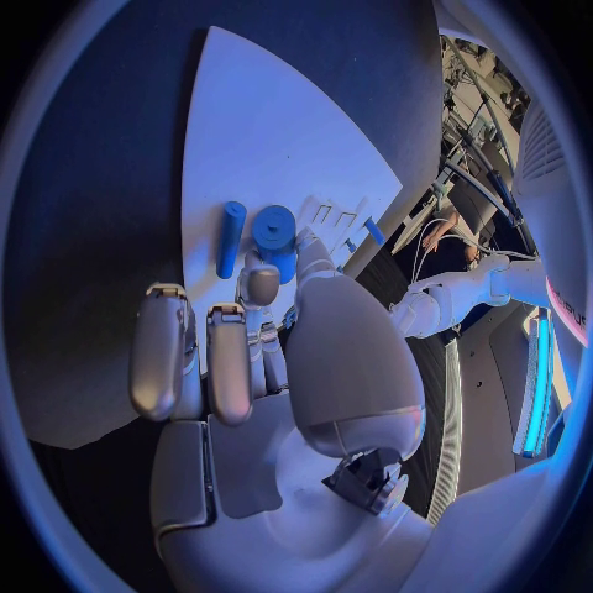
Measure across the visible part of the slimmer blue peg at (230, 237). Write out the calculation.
Actual span ~ 5.0 cm
Endpoints: (224, 278), (236, 202)
Span in the image = sqrt((236 - 224)**2 + (278 - 202)**2) = 77 px
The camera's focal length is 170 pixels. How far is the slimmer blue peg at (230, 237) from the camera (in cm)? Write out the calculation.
Distance = focal length * actual span / span in the image = 170 * 5.0 / 77 = 11.0 cm
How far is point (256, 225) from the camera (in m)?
0.119
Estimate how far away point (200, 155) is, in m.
0.065
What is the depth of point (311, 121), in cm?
8.6
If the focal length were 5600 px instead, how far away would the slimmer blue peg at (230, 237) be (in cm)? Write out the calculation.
Distance = focal length * actual span / span in the image = 5600 * 5.0 / 77 = 363.6 cm
